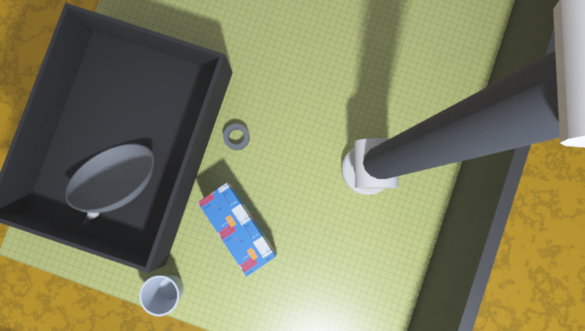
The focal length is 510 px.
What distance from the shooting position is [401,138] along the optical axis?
633 mm

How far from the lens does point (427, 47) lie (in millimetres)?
1017

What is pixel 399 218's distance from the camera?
98.7cm

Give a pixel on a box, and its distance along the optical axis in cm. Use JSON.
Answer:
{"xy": [237, 229], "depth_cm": 89.9}

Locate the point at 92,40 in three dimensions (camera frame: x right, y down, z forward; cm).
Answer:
(-40.0, -25.1, 101.5)

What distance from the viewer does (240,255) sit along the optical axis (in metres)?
0.90

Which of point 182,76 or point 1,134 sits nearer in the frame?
point 182,76

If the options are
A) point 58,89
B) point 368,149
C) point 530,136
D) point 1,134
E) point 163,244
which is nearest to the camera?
point 530,136

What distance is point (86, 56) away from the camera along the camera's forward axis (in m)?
1.01

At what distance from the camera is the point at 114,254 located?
88.7cm

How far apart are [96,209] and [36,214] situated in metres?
0.20

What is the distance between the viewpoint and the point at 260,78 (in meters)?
1.01

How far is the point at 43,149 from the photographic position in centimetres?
97.5

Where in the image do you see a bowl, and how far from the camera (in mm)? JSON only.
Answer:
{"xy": [110, 178], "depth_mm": 979}

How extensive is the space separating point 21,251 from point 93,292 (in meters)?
0.63

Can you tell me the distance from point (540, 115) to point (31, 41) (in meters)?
1.69

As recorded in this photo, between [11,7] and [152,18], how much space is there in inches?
35.91

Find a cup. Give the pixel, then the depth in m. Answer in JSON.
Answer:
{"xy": [161, 294], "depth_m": 0.969}

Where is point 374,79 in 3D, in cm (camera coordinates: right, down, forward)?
(16.4, -17.1, 101.1)
